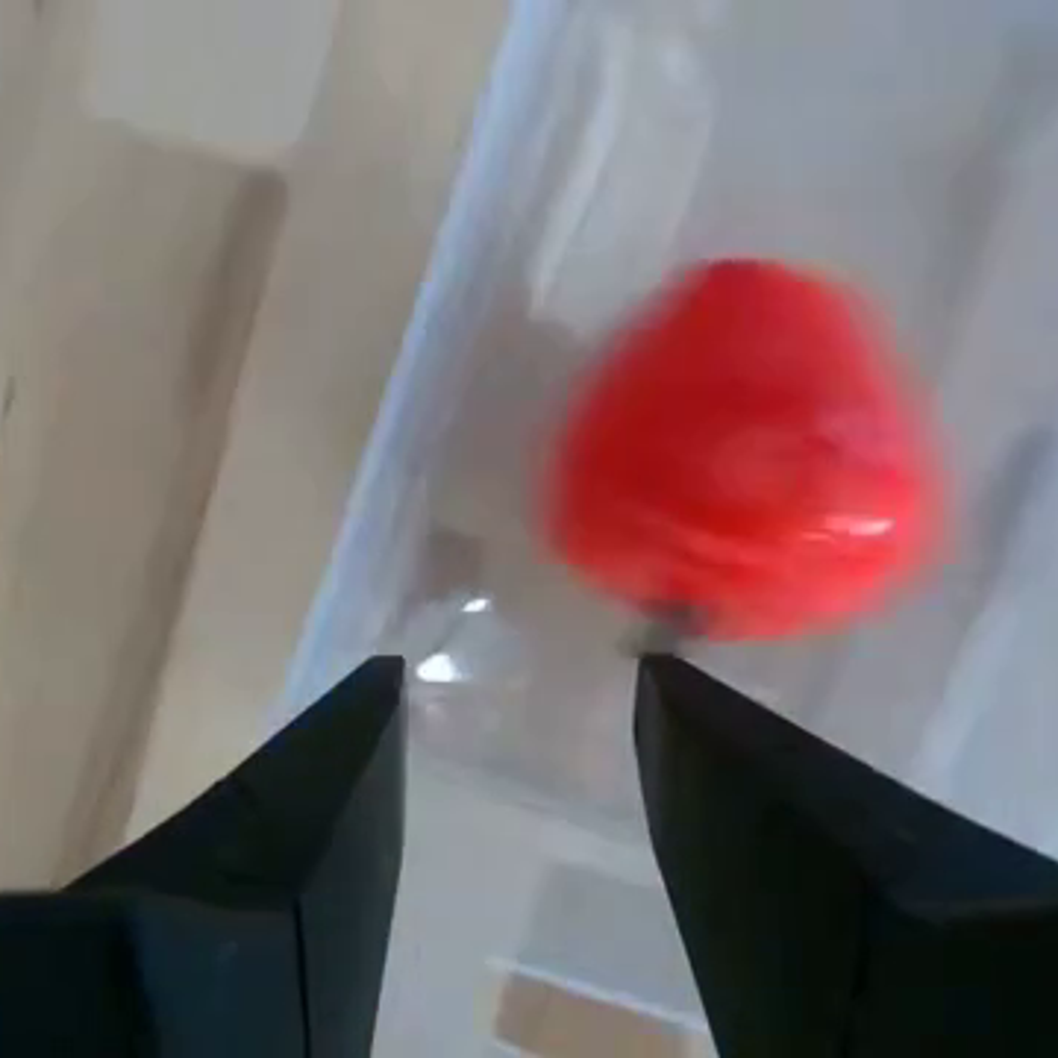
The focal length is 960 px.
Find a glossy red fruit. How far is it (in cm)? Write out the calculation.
Location: (742, 474)
Edges: (684, 617), (839, 290)
Apparent size = sqrt((839 - 684)^2 + (617 - 290)^2) = 362 px
True size: about 5.9 cm
Distance from the camera = focal length * true size / apparent size = 960 * 5.9 / 362 = 15.6 cm
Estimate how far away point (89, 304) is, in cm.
18.7
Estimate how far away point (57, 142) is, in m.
0.182
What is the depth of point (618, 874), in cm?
20.3
